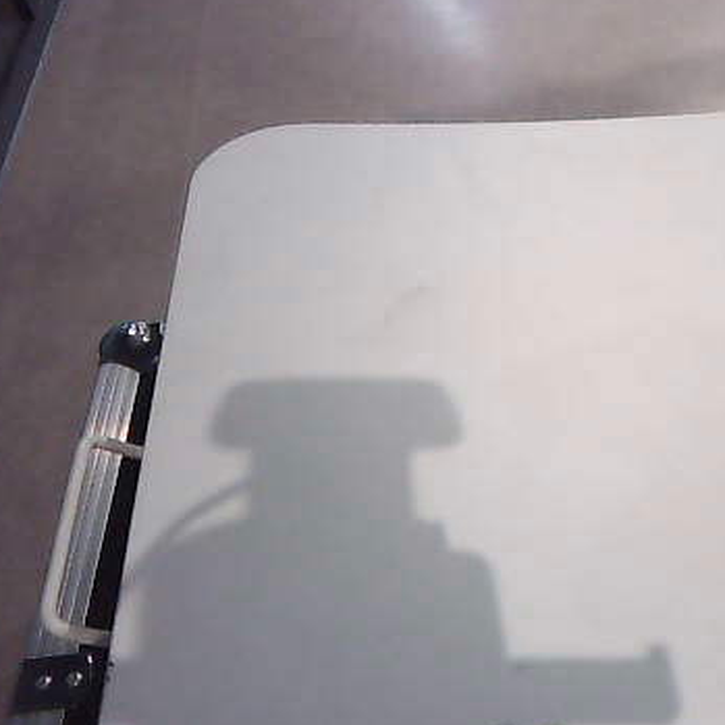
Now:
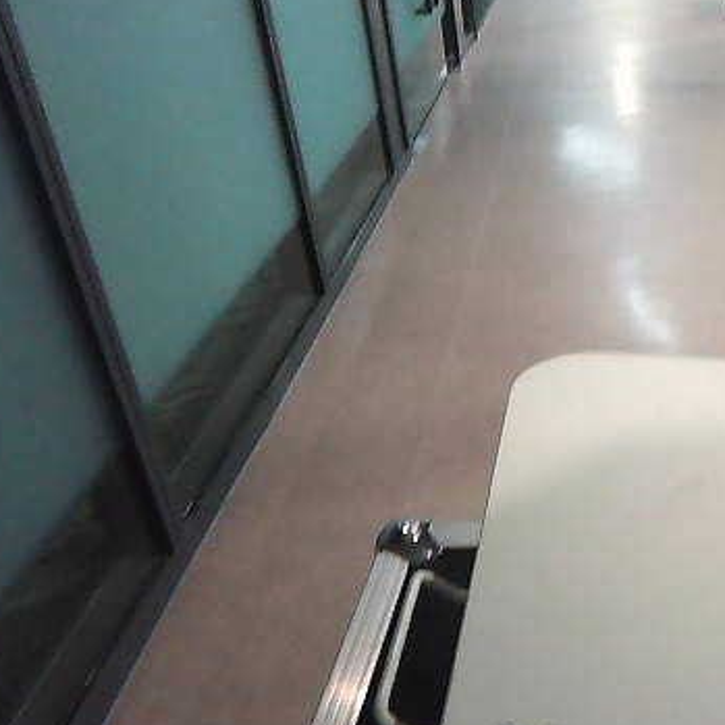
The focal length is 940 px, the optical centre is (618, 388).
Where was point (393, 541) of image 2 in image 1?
[117, 349]
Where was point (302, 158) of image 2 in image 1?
out of view
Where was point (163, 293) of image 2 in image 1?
out of view
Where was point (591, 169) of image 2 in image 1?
out of view
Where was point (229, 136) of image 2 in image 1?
out of view
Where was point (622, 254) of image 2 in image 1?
out of view
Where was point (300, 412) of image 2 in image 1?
[30, 169]
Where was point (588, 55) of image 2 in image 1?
out of view
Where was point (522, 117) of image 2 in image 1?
out of view
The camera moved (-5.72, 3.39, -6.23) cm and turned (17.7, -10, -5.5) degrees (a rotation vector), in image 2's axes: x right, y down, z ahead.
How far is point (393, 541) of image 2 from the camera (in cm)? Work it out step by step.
In image 1: (117, 349)
Lens distortion: small
Without the rotation = (117, 349) rotated by (-17.7, 10, 5.5) degrees = (294, 599)
Parallax in x = 294 − 393 = -99 px
Pixels from centre = 294 − 618 = -324 px
Depth = (focal length × move right − pixels from centre × move ahead) ÷ parallax = (940 × (-5.72) − (-324) × (-6.23)) ÷ (-99) = (-5376.8 − 2018.52) ÷ (-99) = -7395.32 ÷ (-99) = 74.7 cm
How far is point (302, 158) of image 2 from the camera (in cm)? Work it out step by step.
In image 1: out of view, so can't triangulate
Depth by eye ≈ 218.2 cm
